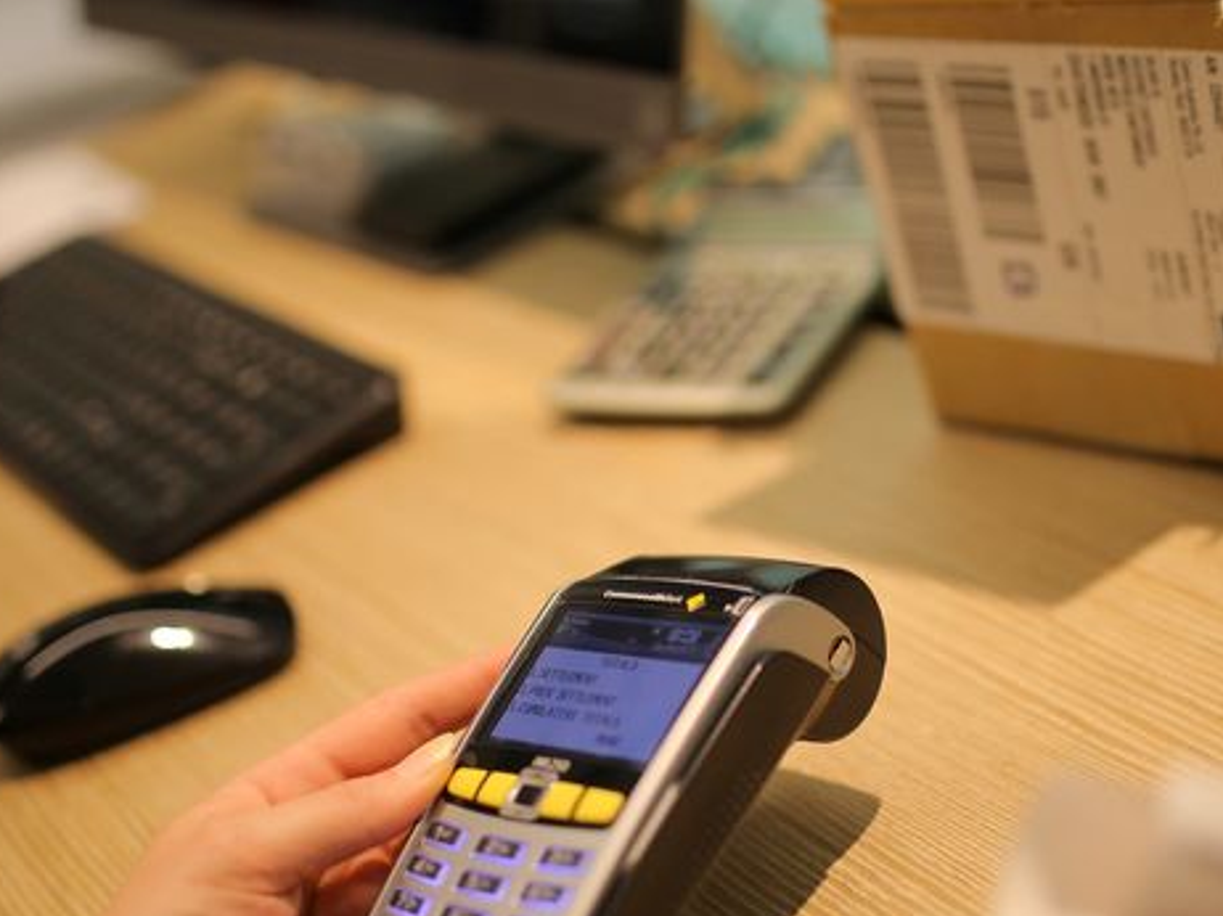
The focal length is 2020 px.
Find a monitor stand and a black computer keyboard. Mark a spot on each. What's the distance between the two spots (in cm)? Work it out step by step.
Monitor stand: at (414, 183), depth ≈ 100.1 cm
Black computer keyboard: at (149, 398), depth ≈ 84.2 cm
Offset in the image plane ≈ 15.7 cm
Depth offset = 100.1 - 84.2 = 15.9 cm
Total distance = √(offset in the image plane² + depth offset²) = √(15.7² + 15.9²) = 22.3 cm
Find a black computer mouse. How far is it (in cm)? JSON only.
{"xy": [128, 668], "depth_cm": 66.1}
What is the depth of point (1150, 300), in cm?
63.6
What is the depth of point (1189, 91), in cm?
58.8
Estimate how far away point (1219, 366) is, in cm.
62.9
